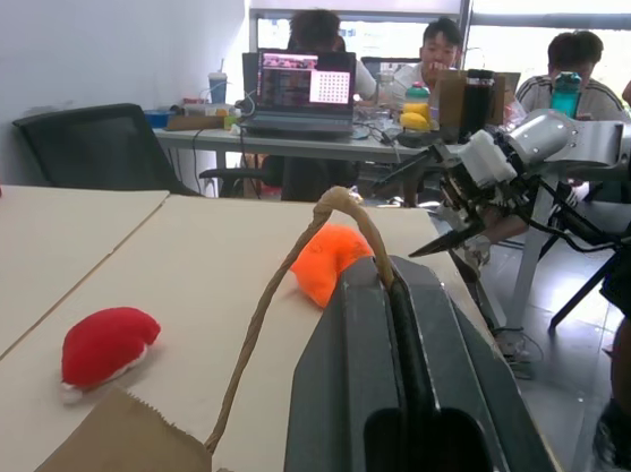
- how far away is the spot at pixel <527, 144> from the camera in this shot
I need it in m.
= 0.400
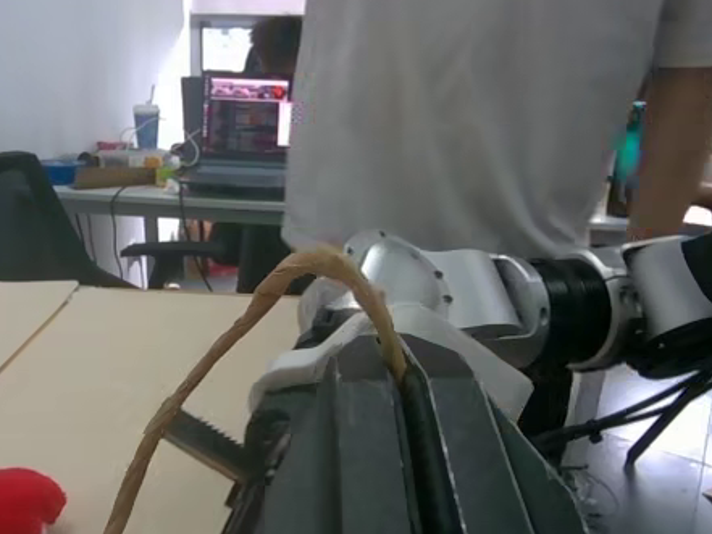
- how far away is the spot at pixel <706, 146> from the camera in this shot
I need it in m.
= 0.646
